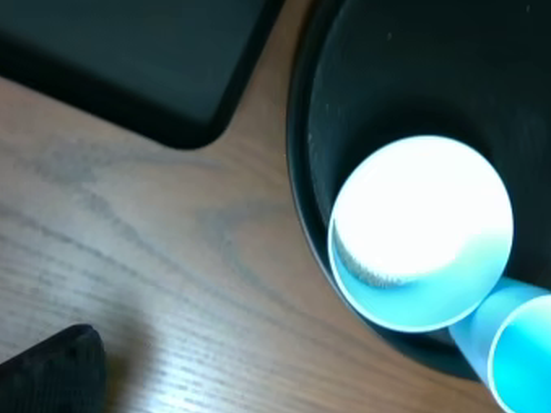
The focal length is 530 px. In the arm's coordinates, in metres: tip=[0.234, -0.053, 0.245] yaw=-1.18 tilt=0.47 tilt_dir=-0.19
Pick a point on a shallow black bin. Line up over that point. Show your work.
Shallow black bin: at (75, 17)
Spot straight below the gripper: (245, 188)
Offset right in the picture ≈ -0.098 m
Offset up in the picture ≈ 0.102 m
Picture right, in the arm's axes = (cos(yaw), sin(yaw)) = (cos(-1.18), sin(-1.18)) = (0.381, -0.925)
Picture up, in the arm's axes = (-sin(yaw), cos(yaw)) = (0.925, 0.381)
Move = offset right × picture right + offset up × picture up = -0.098 × (0.381, -0.925) + 0.102 × (0.925, 0.381) = (0.057, 0.130) m
Target = tip + move = (0.234, -0.053) + (0.057, 0.130) = (0.291, 0.077) m
Distance to move = √(0.057² + 0.130²) = 0.142 m
Lined up before the move (within 0.02 m)? 0.142 ≥ 0.02, so no
